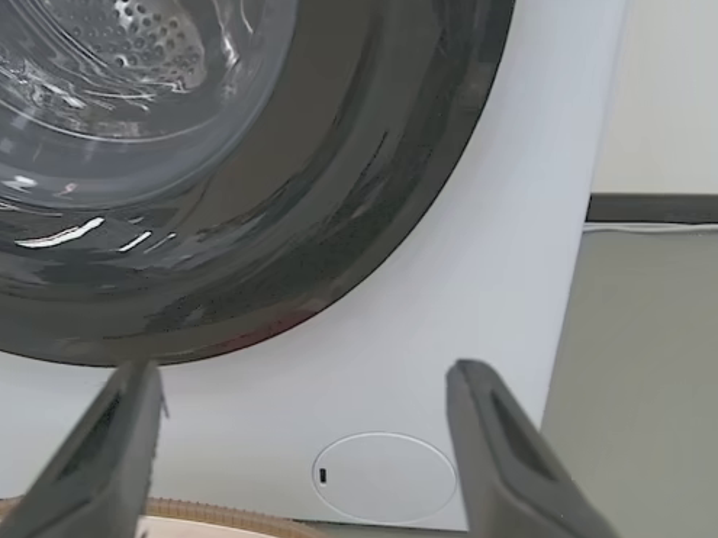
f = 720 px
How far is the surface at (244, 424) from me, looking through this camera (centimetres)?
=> That's 53.4 cm.
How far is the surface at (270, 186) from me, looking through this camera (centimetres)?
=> That's 39.4 cm.
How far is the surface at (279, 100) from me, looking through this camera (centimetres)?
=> That's 37.5 cm.
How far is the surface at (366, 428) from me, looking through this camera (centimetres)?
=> That's 53.5 cm.
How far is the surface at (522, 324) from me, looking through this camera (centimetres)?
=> That's 48.2 cm.
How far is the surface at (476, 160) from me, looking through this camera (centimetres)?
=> That's 41.3 cm.
